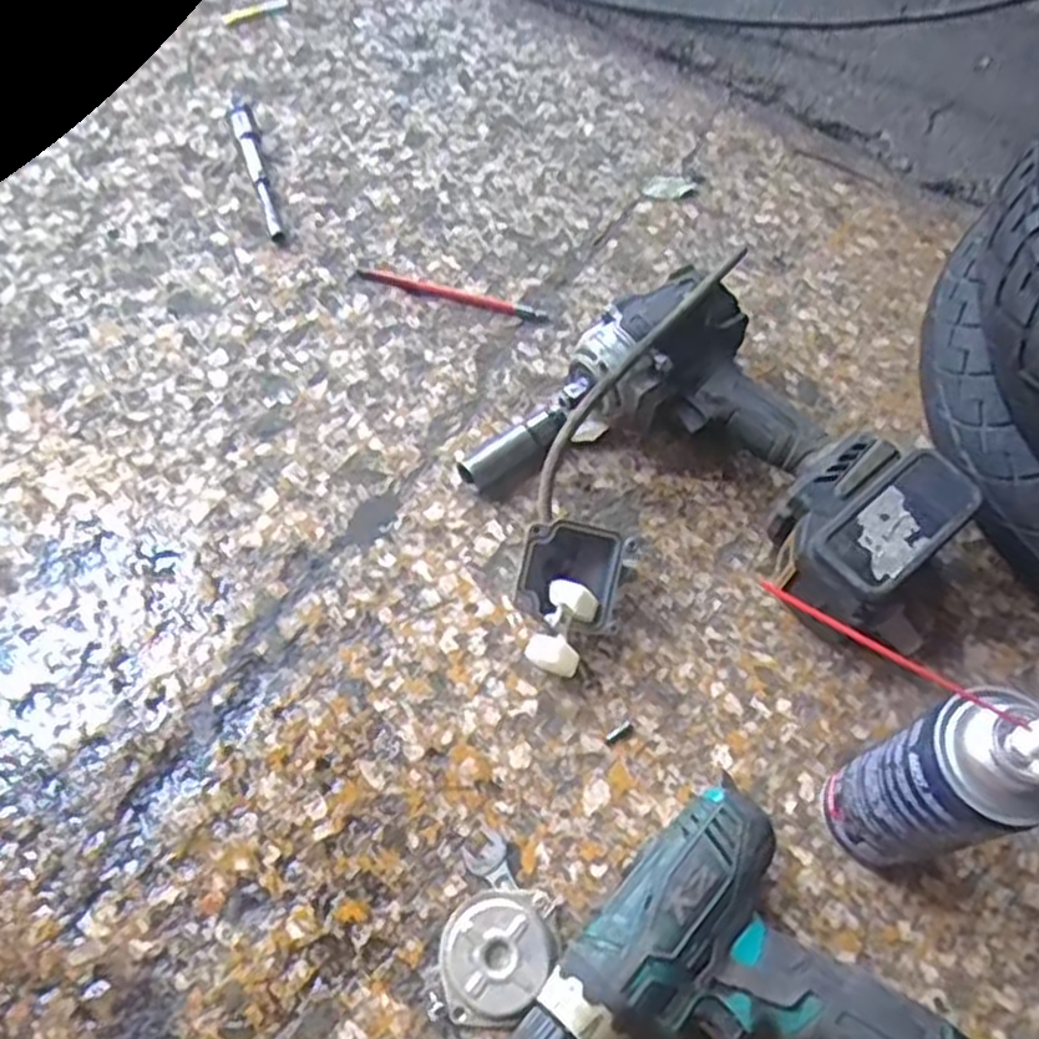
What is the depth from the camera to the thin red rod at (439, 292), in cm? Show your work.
Edge pixels: (355, 272), (549, 318)
Real size across the view ~ 14.6 cm
Apparent size = sqrt((549 - 355)**2 + (318 - 272)**2) = 199 px
Focal length ~ 900 px
Distance = focal length * real size / apparent size = 900 * 14.6 / 199 = 66.0 cm
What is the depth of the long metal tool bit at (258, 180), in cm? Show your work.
Edge pixels: (236, 101), (279, 242)
Real size across the view ~ 11.4 cm
Apparent size = sqrt((279 - 236)**2 + (242 - 101)**2) = 147 px
Distance = focal length * real size / apparent size = 900 * 11.4 / 147 = 69.8 cm
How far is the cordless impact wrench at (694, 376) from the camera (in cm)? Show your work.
Edge pixels: (457, 464), (918, 642)
Real size across the view ~ 30.5 cm
Apparent size = sqrt((918 - 457)**2 + (642 - 464)**2) = 494 px
Distance = focal length * real size / apparent size = 900 * 30.5 / 494 = 55.6 cm
